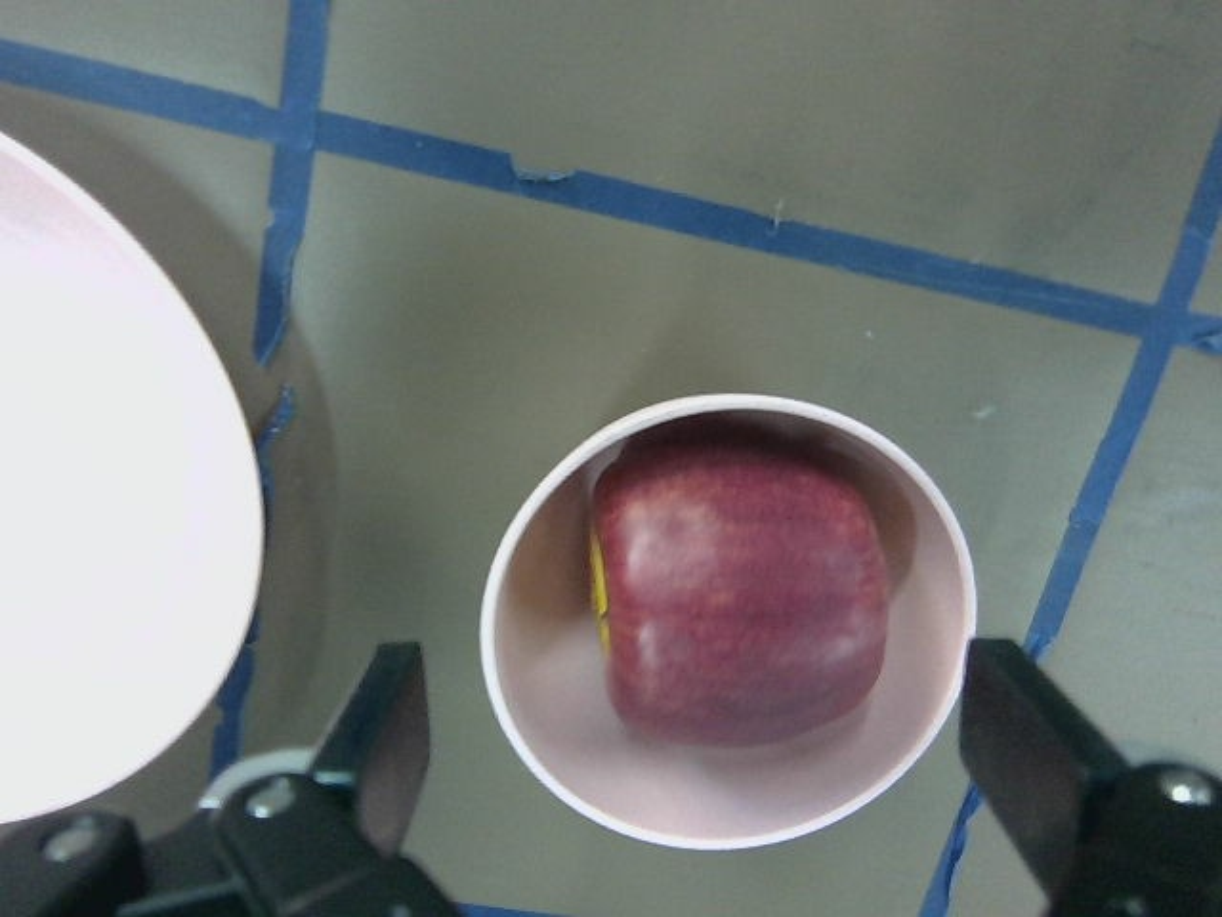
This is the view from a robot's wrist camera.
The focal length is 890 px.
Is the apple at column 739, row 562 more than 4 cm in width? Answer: Yes.
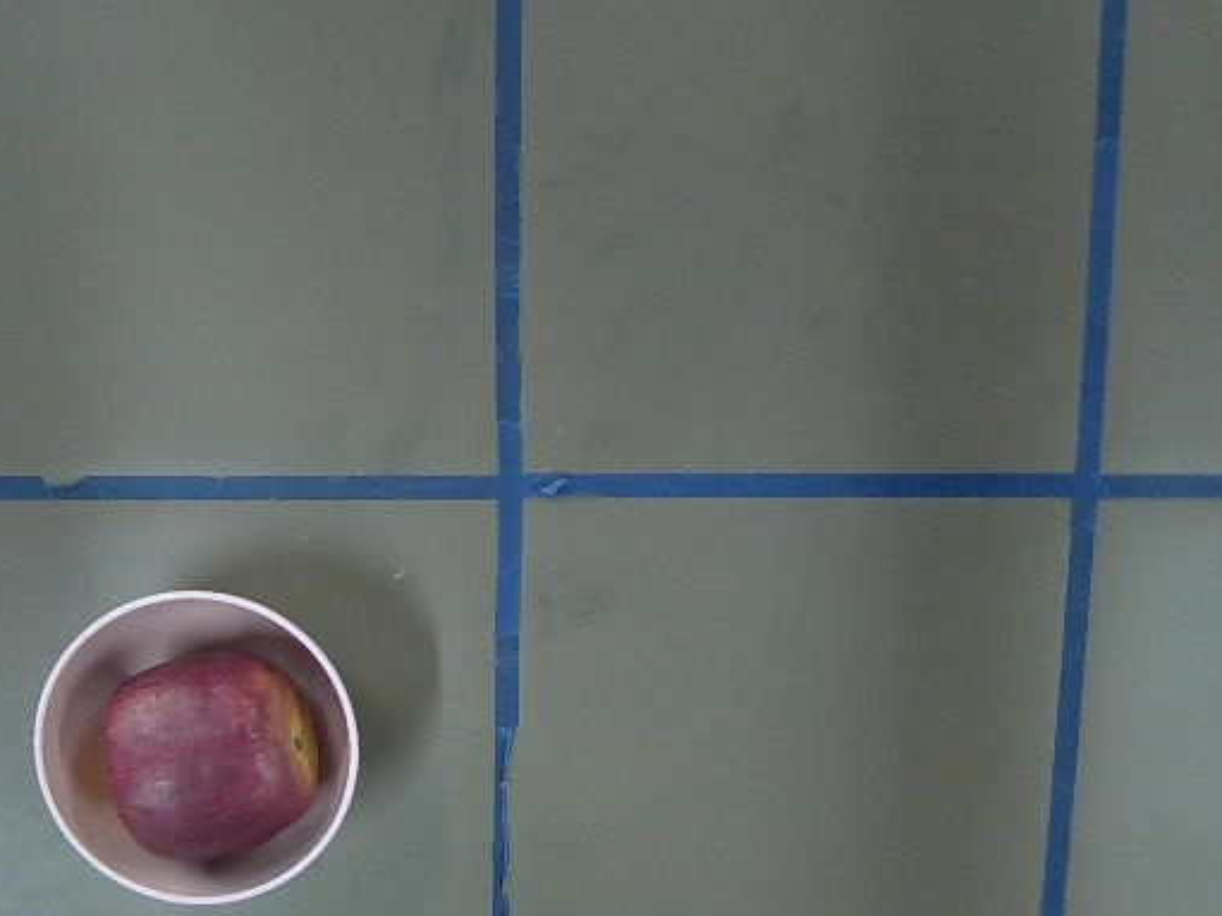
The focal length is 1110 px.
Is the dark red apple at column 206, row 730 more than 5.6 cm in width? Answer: Yes.
